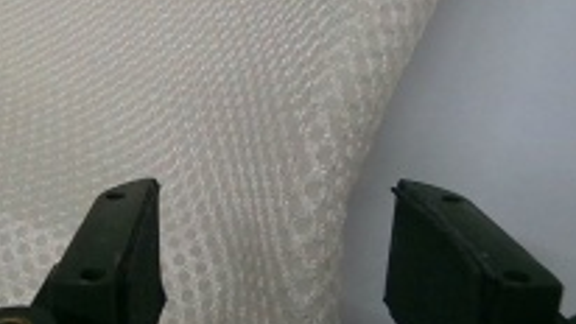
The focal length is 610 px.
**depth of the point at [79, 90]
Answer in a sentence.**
From the viewpoint of this photo, the point at [79, 90] is 17.8 centimeters away.

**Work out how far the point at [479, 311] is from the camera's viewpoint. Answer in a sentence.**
From where the picture was taken, the point at [479, 311] is about 7.3 centimeters away.

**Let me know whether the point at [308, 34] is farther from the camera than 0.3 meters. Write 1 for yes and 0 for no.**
0

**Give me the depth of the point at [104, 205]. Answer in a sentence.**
In this image, the depth of the point at [104, 205] is roughly 8.9 centimeters.

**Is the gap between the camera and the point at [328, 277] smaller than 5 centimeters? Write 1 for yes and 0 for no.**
0

